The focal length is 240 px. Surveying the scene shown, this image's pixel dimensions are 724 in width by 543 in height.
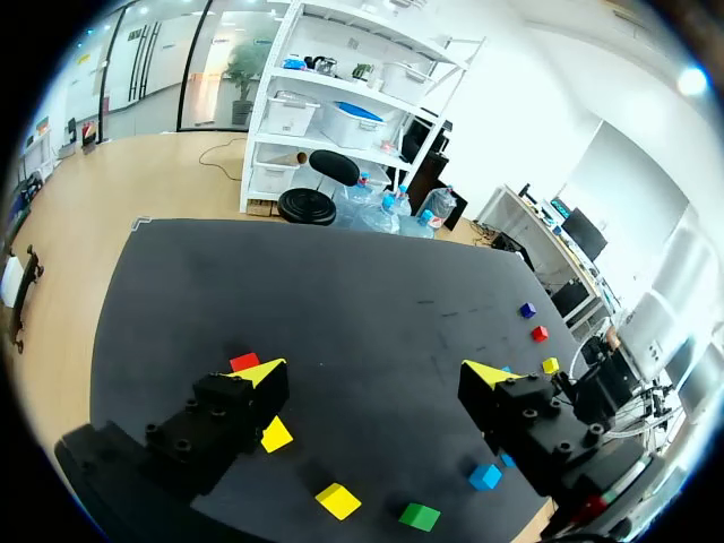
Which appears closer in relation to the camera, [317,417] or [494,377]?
[494,377]

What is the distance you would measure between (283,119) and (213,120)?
2066 millimetres

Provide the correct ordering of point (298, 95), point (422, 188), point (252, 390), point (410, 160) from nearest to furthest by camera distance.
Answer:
point (252, 390), point (298, 95), point (410, 160), point (422, 188)

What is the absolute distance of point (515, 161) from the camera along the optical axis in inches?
85.27

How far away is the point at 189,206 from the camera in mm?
1233

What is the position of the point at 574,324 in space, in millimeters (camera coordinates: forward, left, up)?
(1883, -2209, -523)

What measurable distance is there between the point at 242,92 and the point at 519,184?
11.876 feet

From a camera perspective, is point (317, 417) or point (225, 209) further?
point (225, 209)

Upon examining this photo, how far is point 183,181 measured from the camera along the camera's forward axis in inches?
52.86

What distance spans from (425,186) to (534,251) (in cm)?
191.3

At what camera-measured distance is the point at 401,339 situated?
0.350 metres

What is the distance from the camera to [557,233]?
6.529 feet

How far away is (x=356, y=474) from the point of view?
197mm

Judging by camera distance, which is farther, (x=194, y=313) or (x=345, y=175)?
(x=345, y=175)

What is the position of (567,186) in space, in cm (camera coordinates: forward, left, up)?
(220.5, -258.3, 120.3)

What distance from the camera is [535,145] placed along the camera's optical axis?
200.2cm

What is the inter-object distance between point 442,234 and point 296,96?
1.717 meters

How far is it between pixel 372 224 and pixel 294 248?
943 millimetres

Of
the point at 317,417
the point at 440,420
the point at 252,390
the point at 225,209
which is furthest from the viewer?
the point at 225,209

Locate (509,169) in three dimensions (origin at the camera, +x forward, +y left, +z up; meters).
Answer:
(2.245, -1.595, 1.255)

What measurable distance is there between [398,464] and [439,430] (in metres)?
0.079

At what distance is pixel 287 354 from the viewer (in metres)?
0.266

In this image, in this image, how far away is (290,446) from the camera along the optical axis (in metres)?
0.195
